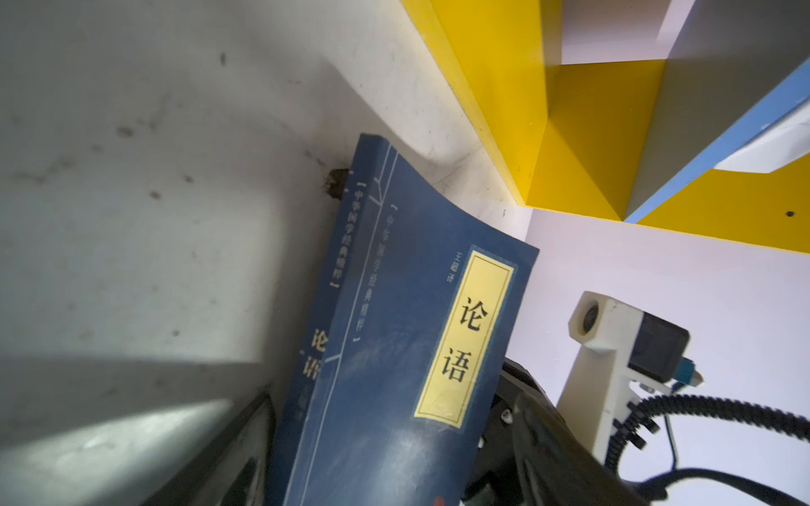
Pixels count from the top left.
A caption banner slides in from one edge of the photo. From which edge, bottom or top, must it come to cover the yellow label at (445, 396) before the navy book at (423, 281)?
bottom
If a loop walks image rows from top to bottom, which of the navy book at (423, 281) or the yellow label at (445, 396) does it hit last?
the yellow label
